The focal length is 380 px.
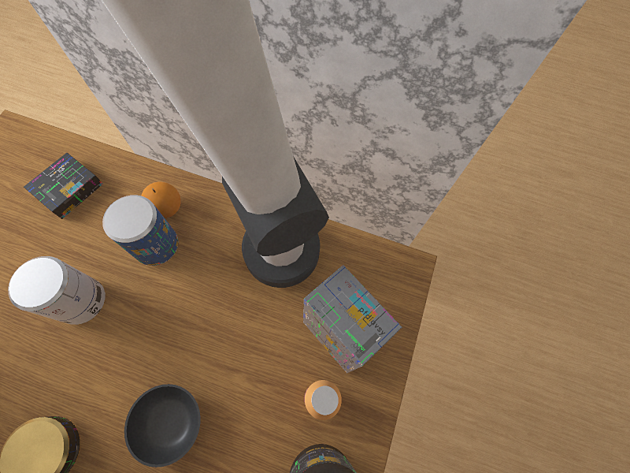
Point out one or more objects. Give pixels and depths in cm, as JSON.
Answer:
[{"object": "can", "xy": [140, 229], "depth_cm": 52.1}, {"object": "bottle", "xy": [323, 400], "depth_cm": 42.3}, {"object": "bowl", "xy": [162, 425], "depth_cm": 52.4}, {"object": "box", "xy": [64, 185], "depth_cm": 63.5}]

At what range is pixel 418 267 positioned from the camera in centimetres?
62.9

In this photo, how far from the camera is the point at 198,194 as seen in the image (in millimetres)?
669

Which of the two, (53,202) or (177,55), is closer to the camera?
(177,55)

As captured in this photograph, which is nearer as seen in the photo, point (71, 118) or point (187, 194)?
point (187, 194)

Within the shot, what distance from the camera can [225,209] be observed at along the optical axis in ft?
2.163

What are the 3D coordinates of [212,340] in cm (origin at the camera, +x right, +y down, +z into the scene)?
(-15.6, 15.8, 57.4)

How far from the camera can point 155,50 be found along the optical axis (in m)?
0.197

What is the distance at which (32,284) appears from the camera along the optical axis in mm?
487

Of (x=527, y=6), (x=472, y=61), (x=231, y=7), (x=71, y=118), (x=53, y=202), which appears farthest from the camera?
(x=71, y=118)

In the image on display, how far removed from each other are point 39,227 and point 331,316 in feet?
1.753

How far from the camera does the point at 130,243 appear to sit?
0.521m

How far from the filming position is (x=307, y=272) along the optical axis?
0.587 metres

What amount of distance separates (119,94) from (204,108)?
2.638 ft

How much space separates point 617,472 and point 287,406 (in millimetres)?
1430

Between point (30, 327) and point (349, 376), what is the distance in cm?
48.8

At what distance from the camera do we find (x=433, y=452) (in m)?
1.300

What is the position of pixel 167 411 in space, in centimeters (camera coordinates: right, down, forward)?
(-20.8, 24.6, 53.1)
